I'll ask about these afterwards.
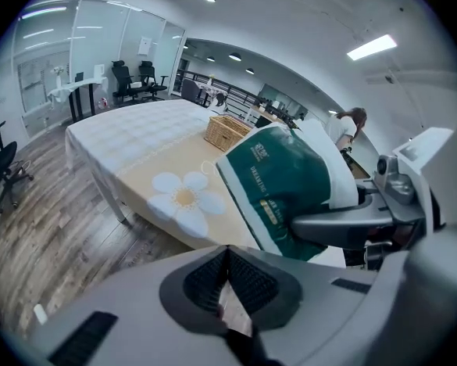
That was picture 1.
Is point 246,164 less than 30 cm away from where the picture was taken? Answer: Yes.
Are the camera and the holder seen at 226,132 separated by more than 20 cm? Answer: Yes.
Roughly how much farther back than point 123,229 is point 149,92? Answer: Along the viewing axis, point 149,92 lies beyond point 123,229 by 152.9 cm.
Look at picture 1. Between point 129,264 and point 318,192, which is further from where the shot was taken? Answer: Of point 318,192 and point 129,264, the one sitting further away is point 129,264.
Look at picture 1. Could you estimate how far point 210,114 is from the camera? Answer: From where the picture was taken, point 210,114 is about 74.8 cm away.
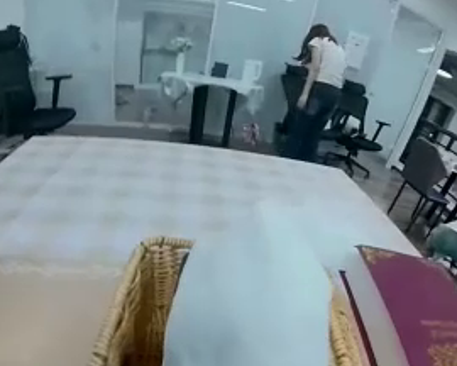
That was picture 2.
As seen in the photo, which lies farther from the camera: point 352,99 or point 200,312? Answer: Given point 352,99 and point 200,312, the farther one from the lens is point 352,99.
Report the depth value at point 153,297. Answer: Point 153,297 sits 17.7 cm from the camera.
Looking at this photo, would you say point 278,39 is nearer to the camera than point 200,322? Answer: No.
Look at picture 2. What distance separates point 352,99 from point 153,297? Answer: The distance of point 352,99 from point 153,297 is about 373.4 cm.
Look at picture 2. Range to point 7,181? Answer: The camera is separated from point 7,181 by 37.0 cm.
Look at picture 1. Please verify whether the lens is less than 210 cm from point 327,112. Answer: No.
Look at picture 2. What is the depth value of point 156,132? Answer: Point 156,132 appears at a camera distance of 316.8 cm.
